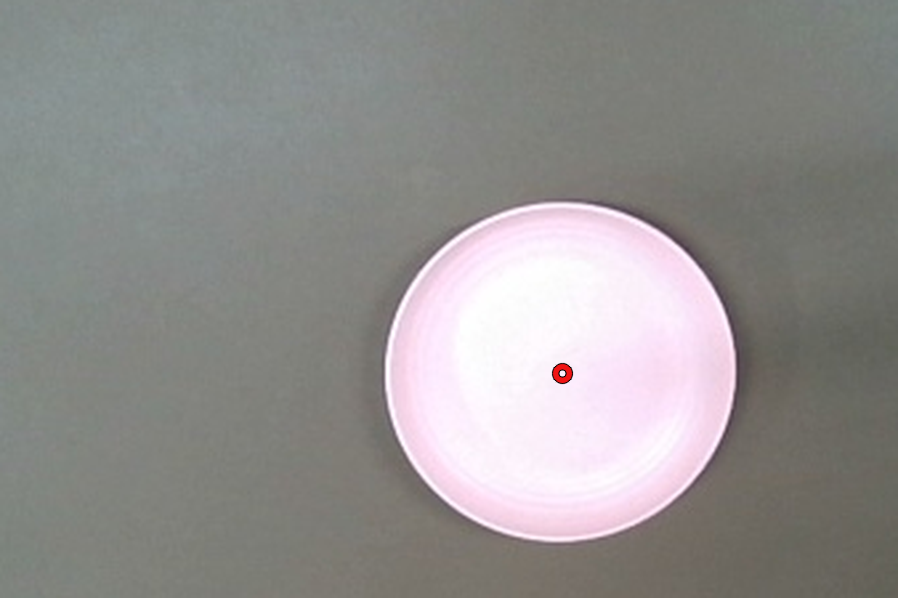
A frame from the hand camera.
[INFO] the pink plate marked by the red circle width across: 20.1 centimetres
